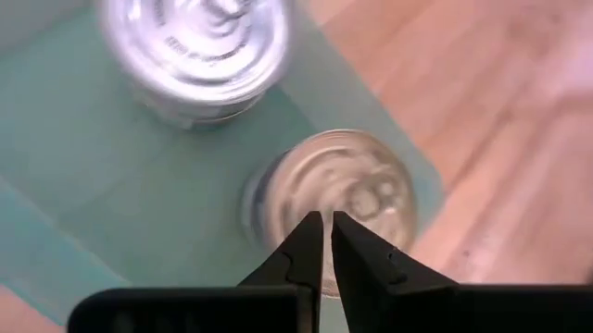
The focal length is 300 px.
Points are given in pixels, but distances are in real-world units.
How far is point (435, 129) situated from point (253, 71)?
0.212 m

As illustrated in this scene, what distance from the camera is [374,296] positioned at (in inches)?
2.54

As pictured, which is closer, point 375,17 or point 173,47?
point 173,47

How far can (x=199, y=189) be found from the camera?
0.676 feet

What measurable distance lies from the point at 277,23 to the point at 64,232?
6.77 inches

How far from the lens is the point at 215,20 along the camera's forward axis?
0.141 meters

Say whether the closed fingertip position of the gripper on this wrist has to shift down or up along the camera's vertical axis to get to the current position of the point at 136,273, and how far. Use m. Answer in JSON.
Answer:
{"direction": "down", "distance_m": 0.047}

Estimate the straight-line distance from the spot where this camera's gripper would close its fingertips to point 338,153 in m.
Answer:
0.052

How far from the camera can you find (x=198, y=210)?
205 mm

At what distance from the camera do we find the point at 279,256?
71 mm

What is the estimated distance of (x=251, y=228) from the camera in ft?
0.715

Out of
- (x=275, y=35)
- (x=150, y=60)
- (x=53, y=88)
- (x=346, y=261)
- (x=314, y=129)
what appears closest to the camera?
(x=346, y=261)

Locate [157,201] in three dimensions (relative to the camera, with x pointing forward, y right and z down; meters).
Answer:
(0.196, -0.092, 0.021)

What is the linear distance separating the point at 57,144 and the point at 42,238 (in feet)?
0.181

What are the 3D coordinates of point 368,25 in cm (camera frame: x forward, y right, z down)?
(26.9, 6.3, -13.0)

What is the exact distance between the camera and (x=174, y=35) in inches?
5.25

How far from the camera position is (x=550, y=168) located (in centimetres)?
35.8

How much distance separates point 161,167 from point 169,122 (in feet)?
0.102

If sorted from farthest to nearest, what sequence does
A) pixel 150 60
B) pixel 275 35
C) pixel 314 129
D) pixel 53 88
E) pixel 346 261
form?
pixel 314 129 > pixel 53 88 > pixel 275 35 > pixel 150 60 > pixel 346 261

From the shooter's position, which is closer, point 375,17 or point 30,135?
point 30,135

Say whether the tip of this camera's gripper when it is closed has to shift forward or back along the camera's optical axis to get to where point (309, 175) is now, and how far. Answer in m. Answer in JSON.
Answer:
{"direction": "forward", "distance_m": 0.039}

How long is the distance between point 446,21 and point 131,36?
0.302 meters

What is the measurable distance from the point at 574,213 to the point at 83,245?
51.2 centimetres

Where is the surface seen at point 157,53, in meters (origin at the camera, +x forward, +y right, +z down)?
(0.131, -0.062, -0.051)

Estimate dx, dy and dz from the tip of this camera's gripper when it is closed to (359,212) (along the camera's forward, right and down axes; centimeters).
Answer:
(4.7, 2.1, 0.3)

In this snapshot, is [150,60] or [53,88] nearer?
[150,60]

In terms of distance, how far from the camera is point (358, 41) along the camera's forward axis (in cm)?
26.4
